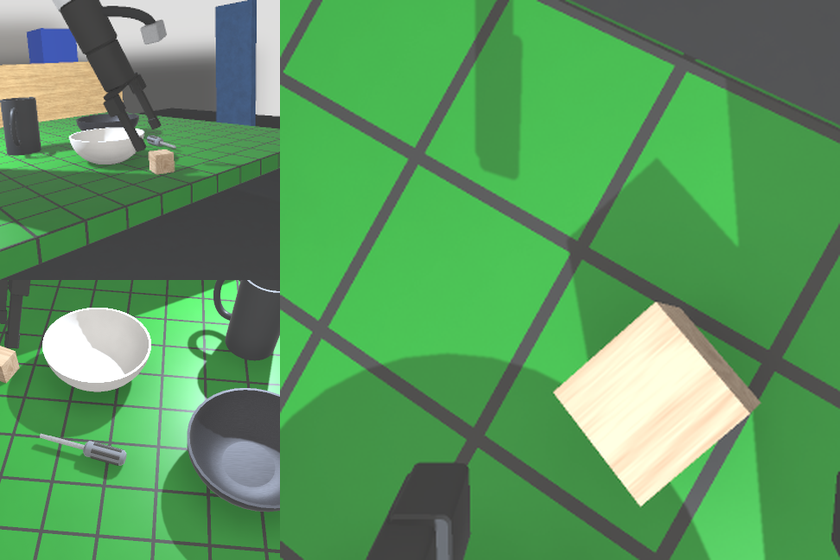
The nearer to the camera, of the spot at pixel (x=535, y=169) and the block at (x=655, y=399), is the block at (x=655, y=399).
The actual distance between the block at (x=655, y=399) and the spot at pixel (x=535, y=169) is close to 7.7 cm.
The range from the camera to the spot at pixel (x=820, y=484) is 18.3 cm.
